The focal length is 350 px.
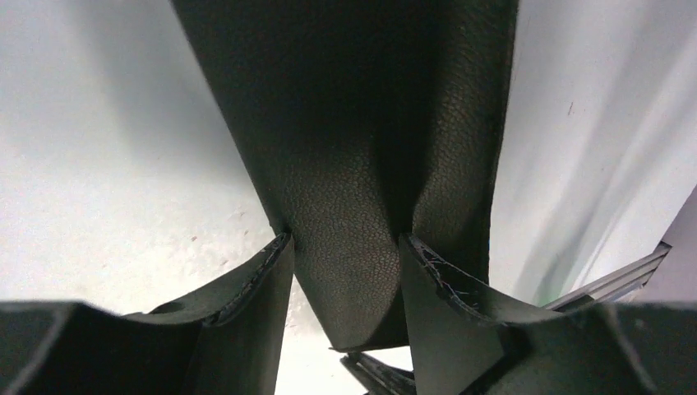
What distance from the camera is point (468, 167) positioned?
148 millimetres

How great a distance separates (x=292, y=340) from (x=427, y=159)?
5.49 inches

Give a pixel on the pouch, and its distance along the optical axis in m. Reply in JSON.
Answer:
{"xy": [354, 164], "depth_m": 0.142}

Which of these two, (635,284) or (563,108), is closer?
(563,108)

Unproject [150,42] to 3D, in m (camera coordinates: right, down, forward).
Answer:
(-0.063, -0.049, 0.110)

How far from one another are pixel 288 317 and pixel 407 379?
0.249 ft

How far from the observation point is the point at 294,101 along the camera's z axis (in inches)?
5.04

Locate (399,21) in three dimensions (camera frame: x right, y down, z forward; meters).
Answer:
(0.016, -0.059, 0.118)

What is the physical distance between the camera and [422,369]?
0.338 ft

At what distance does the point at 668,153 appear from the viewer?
14.48 inches

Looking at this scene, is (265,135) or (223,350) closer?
(223,350)

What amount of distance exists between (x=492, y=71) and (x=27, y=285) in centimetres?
18.6

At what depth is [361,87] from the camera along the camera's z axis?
0.418 feet

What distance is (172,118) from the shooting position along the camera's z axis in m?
0.123

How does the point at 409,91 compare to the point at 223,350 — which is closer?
the point at 223,350

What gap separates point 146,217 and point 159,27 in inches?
2.70

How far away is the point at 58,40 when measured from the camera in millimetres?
99

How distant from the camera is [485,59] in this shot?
12.8 centimetres
